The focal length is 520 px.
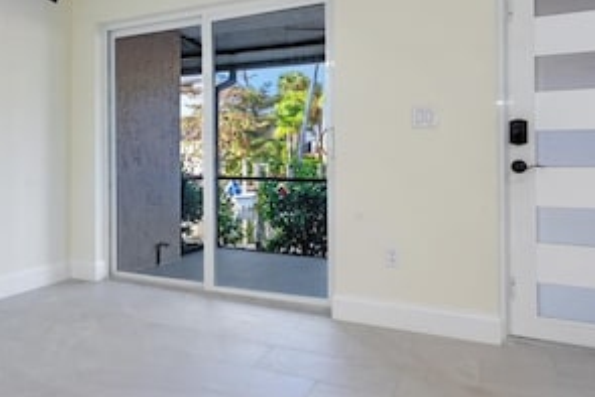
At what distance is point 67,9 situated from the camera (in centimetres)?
396

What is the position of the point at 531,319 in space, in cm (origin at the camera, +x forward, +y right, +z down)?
(330, 124, 65)

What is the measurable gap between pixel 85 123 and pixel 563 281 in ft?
11.3

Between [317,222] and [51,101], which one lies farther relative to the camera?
[317,222]

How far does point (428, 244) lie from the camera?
3305mm

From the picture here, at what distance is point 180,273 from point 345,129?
1961 mm

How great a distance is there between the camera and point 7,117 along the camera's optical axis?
11.3 ft

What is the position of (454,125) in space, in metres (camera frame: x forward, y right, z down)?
(3.20, 0.86, -0.43)

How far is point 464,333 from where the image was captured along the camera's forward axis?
3.25 m

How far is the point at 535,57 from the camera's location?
3.18 metres

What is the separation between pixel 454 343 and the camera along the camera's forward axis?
3180mm

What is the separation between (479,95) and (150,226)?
284 cm

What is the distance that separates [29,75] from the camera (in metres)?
3.61

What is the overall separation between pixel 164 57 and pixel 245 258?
2.00 metres

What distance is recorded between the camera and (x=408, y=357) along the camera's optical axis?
292cm

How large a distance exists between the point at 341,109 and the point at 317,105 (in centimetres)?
49

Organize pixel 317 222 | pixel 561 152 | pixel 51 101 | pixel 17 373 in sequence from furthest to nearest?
1. pixel 317 222
2. pixel 51 101
3. pixel 561 152
4. pixel 17 373

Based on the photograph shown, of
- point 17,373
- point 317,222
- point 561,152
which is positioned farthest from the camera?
point 317,222

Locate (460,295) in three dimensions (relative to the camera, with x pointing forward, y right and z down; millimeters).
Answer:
(3265, 871, 528)

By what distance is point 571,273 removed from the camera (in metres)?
3.25

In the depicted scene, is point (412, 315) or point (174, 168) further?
point (174, 168)

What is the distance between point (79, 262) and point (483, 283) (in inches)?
117

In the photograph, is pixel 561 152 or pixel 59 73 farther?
pixel 59 73
